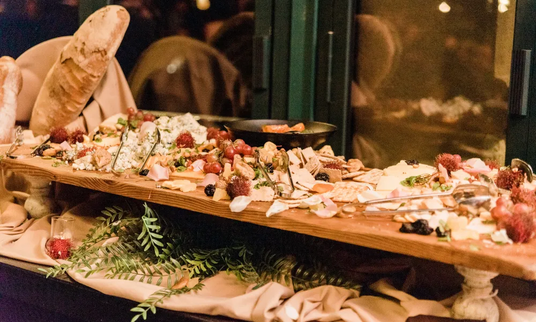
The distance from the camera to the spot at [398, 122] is 1.68 meters.
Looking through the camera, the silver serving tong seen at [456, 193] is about 1.15 meters away.
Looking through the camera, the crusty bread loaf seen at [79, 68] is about 1.62 meters away.
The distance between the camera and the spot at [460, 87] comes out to 1.57 meters.
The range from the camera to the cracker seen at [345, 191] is 1.26 meters.
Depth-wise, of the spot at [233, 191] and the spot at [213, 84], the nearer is the spot at [233, 191].
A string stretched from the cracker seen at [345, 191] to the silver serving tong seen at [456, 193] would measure 0.19 meters.
